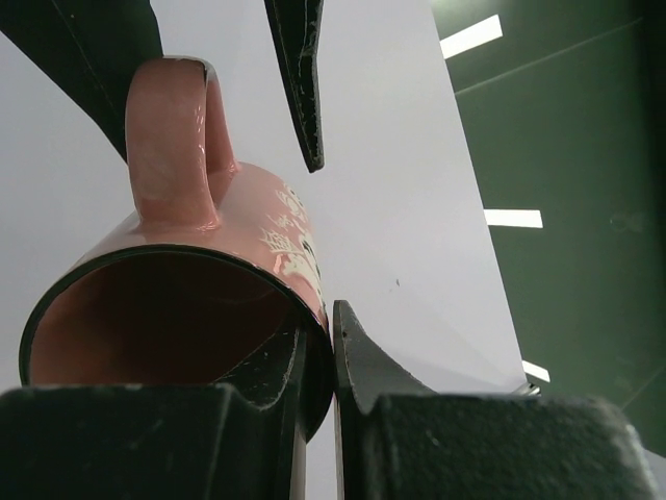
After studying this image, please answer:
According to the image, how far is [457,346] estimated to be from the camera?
83.6cm

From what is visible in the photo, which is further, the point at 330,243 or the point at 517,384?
the point at 517,384

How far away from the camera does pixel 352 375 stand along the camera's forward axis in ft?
0.270

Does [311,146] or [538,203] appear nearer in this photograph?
[311,146]

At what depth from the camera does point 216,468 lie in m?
0.031

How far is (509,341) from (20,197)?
3.019ft

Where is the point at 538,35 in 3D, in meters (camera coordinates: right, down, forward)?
(0.536, -0.567, 1.051)

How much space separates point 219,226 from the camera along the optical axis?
0.362 ft

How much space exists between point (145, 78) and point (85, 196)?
486 mm

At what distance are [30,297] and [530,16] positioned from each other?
122.0 cm

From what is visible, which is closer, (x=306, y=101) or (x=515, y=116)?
(x=306, y=101)

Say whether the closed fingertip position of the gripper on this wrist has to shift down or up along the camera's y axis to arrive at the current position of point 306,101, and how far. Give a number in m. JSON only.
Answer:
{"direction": "up", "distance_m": 0.060}

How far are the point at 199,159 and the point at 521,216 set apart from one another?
1.156 meters

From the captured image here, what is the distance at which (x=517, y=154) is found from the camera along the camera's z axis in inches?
42.32

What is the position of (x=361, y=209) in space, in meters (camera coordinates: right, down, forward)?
(0.049, -0.074, 0.694)

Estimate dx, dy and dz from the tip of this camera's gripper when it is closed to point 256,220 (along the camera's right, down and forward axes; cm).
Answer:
(-1.9, -3.0, -2.6)

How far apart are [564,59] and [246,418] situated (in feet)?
4.445

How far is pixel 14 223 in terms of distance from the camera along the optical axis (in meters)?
0.475

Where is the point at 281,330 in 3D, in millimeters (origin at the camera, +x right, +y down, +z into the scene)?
(-14, 20, 108)

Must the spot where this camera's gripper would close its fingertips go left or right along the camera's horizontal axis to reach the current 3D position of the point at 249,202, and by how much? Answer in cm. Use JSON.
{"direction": "left", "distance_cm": 2.3}

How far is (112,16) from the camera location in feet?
0.358

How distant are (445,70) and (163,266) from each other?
72.7 centimetres

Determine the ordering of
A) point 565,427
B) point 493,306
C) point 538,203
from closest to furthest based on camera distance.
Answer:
point 565,427 → point 493,306 → point 538,203

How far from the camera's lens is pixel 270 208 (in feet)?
0.446

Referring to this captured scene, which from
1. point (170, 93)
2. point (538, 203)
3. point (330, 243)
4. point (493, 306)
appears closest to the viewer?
point (170, 93)

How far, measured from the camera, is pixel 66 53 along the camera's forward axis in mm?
99

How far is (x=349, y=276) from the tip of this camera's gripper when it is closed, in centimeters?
54.9
